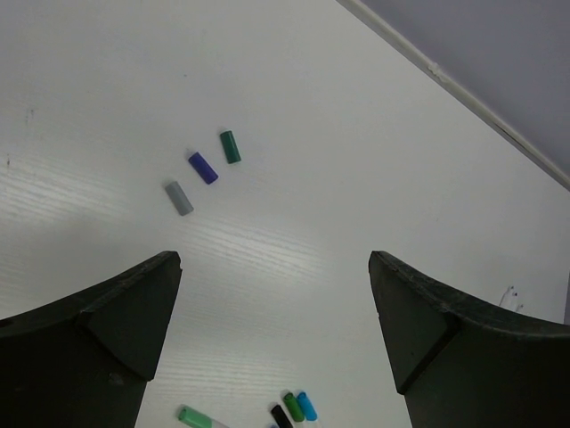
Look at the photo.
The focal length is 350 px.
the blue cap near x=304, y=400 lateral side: right
